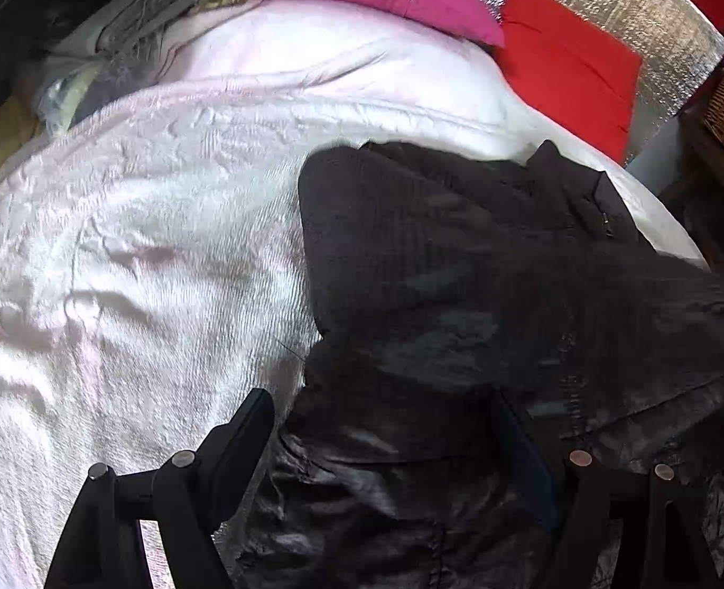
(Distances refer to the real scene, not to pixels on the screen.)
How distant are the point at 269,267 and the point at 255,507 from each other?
128 millimetres

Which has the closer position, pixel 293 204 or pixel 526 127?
pixel 293 204

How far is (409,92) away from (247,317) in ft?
1.179

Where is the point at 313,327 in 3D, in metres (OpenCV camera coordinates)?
(-0.025, 0.017, 0.167)

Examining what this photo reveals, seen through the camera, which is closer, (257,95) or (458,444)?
(458,444)

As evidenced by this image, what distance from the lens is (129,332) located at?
150 millimetres

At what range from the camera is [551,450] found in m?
0.071

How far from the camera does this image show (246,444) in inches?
3.44

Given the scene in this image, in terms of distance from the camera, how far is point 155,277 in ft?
0.527

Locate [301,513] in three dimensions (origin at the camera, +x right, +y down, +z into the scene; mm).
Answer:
(-25, 86, 105)

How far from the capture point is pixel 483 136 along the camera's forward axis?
35.5 centimetres

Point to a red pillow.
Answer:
[566,65]

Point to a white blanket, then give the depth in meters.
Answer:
(133, 259), 0.163 meters

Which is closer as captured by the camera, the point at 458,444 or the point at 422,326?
the point at 458,444

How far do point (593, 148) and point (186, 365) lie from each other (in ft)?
2.612

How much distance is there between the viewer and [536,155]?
1.031 feet

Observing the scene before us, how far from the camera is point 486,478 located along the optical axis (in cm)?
11.0

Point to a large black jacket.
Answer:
(487, 287)

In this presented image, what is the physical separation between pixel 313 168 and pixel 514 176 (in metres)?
0.203

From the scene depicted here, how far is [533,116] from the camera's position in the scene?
1.530 feet
